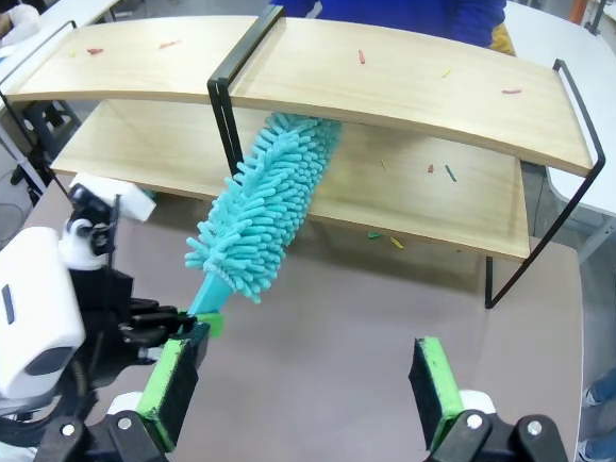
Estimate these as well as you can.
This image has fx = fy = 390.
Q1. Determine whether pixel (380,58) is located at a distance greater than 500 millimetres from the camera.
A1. no

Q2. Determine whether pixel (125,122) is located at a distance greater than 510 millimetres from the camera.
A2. yes

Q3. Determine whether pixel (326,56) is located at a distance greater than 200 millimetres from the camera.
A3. yes

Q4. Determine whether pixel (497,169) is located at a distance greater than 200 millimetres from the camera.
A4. yes

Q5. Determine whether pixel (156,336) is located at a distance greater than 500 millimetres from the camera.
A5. no

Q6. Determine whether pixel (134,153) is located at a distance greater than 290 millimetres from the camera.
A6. yes

